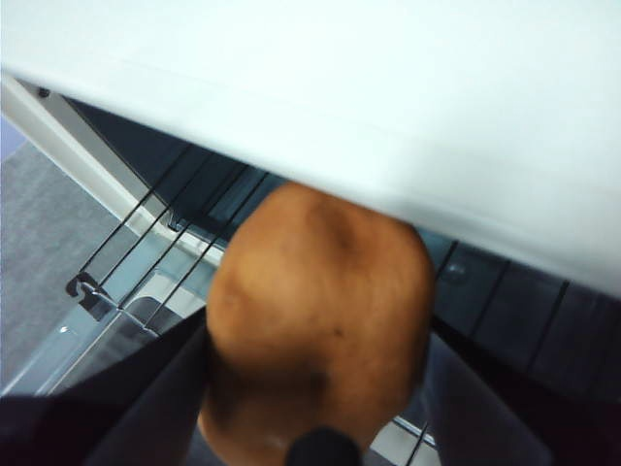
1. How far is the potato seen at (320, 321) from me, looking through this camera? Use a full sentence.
The estimated depth of the potato seen at (320, 321) from the camera is 9.6 cm.
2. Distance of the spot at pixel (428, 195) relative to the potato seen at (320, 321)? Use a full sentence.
The actual distance between the potato seen at (320, 321) and the spot at pixel (428, 195) is close to 3.8 cm.
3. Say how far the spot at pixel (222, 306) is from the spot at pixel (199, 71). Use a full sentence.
The spot at pixel (222, 306) and the spot at pixel (199, 71) are 6.2 cm apart.
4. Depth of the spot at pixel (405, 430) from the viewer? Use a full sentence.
The depth of the spot at pixel (405, 430) is 23.9 cm.
